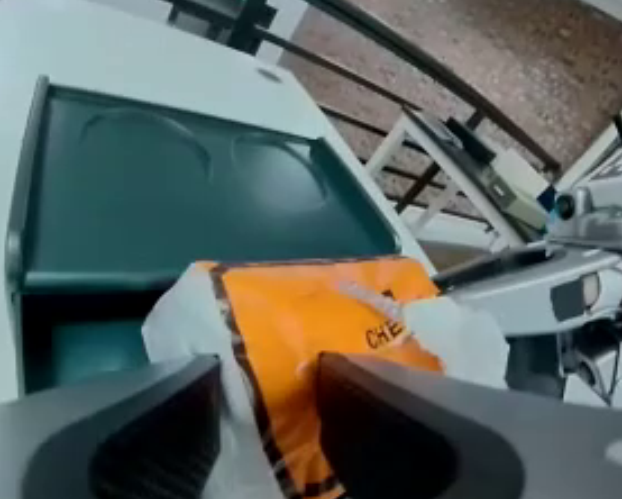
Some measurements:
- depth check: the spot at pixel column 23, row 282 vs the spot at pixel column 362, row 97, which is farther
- the spot at pixel column 362, row 97
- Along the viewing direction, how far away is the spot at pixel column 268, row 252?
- 192 mm
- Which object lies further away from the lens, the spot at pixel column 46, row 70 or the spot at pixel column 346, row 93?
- the spot at pixel column 346, row 93
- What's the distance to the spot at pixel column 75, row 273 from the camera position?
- 118 mm
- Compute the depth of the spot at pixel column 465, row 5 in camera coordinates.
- 2931 mm
